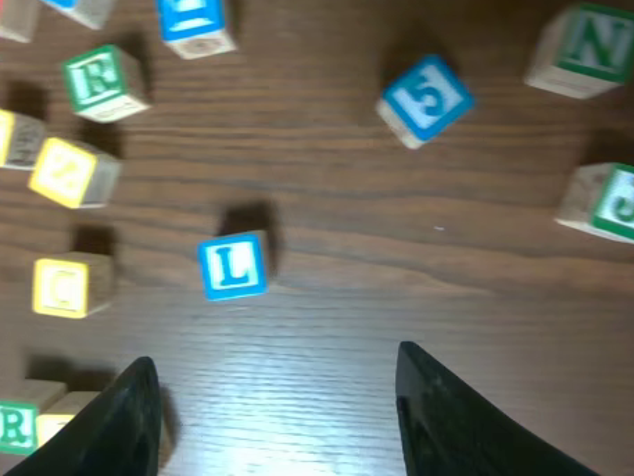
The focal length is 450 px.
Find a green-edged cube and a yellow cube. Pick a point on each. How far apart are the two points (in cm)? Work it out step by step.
Green-edged cube: pixel (104, 74), depth ≈ 23.2 cm
Yellow cube: pixel (76, 172), depth ≈ 23.6 cm
Difference in the image plane ≈ 5.3 cm
Depth difference = 23.6 − 23.2 = 0.4 cm
Total distance = √(difference in the image plane² + depth difference²) = √(5.3² + 0.4²) = 5.3 cm
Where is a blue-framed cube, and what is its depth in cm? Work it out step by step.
Pixel: (427, 100)
Opposite edges: (402, 75), (445, 129)
Apparent size = √((445 − 402)² + (129 − 75)²) = 69 px
True size ≈ 3.1 cm
Distance = focal length × true size / apparent size = 450 × 3.1 / 69 = 20.2 cm
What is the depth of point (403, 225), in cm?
24.1
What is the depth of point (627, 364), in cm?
22.7
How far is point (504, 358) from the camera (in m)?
0.236
